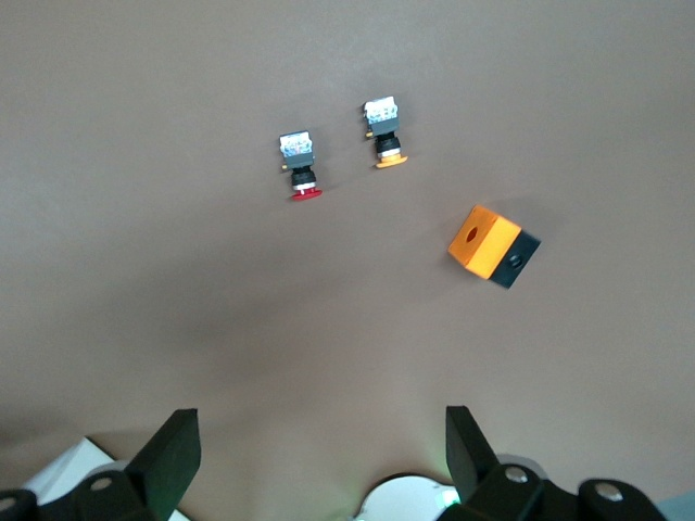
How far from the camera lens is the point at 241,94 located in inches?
19.14

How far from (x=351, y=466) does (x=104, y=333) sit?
0.421 m

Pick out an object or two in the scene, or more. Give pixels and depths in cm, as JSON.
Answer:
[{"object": "orange-and-black block", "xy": [493, 246], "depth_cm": 49.3}, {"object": "yellow-capped button", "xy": [384, 131], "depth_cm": 48.9}, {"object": "red-capped button", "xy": [301, 165], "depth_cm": 49.1}]

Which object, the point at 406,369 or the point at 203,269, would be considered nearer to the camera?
the point at 203,269

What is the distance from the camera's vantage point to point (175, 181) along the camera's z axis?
0.511m

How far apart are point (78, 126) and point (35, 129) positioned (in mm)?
48

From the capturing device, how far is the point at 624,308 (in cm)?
62.6

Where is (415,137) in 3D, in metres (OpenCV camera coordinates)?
(0.081, -0.155, 0.520)

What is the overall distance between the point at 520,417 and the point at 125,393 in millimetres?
604

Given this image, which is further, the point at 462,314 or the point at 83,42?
the point at 462,314

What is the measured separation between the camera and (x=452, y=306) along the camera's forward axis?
0.599 metres

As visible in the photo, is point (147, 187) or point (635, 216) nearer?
point (147, 187)

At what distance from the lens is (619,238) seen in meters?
0.588

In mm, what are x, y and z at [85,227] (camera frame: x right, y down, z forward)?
(-330, -43, 519)

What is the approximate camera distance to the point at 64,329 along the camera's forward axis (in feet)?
1.829

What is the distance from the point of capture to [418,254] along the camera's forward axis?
1.867ft

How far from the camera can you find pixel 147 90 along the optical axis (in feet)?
1.562

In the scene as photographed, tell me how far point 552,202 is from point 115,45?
1.848ft
